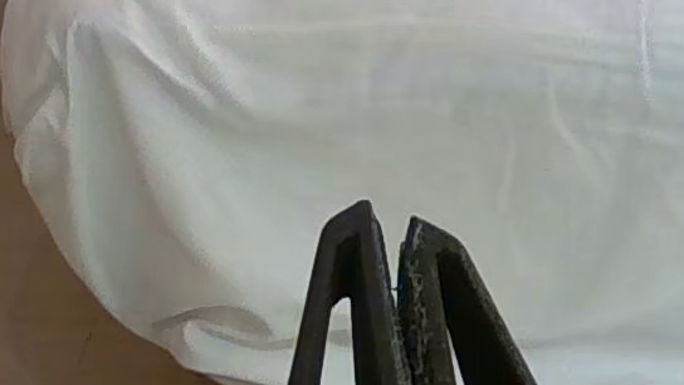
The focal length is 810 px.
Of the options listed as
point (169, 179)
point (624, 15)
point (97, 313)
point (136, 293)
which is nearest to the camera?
point (624, 15)

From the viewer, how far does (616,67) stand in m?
0.415

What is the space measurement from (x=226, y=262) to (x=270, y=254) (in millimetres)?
26

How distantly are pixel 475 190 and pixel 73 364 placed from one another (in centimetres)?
64.0

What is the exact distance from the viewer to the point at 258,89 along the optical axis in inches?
17.47

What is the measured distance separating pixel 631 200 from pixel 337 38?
181 mm

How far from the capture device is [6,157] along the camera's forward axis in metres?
1.243

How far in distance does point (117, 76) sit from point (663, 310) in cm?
34.2

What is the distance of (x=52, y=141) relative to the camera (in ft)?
1.564

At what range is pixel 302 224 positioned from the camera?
1.546ft

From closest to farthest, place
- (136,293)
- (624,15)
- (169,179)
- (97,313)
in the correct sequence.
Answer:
(624,15) → (169,179) → (136,293) → (97,313)

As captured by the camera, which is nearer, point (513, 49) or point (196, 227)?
point (513, 49)

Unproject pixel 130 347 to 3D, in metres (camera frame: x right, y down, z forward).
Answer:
(-0.250, 0.183, 0.940)

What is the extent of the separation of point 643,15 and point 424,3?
4.28 inches

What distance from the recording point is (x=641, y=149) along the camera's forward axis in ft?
1.415

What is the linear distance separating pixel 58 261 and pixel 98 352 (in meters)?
0.182

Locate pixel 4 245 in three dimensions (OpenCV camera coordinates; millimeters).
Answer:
(-454, 73, 1086)

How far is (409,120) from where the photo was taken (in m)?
0.440

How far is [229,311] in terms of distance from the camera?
19.51 inches

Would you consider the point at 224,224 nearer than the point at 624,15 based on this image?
No

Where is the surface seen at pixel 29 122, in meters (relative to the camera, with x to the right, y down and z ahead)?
(-0.182, -0.040, 0.477)

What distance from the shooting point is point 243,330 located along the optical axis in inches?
19.65
